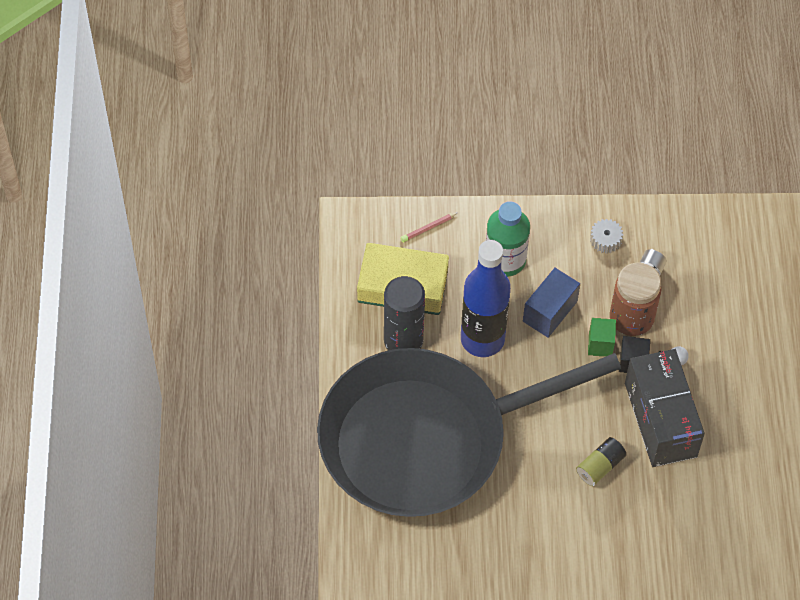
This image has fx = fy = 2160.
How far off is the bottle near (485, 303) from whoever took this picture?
Approx. 275cm
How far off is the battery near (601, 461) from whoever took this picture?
Approx. 277cm
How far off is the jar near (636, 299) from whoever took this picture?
Approx. 281cm
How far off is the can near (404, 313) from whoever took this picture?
Approx. 276cm
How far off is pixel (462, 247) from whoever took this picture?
Approx. 296cm
